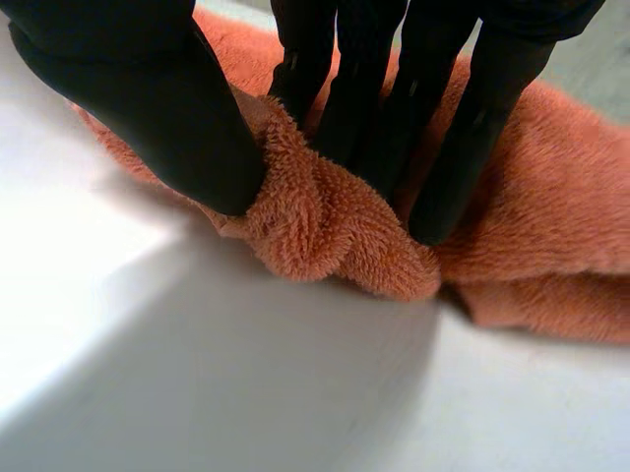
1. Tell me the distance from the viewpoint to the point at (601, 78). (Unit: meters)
0.52 m
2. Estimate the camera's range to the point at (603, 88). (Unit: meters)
0.53 m
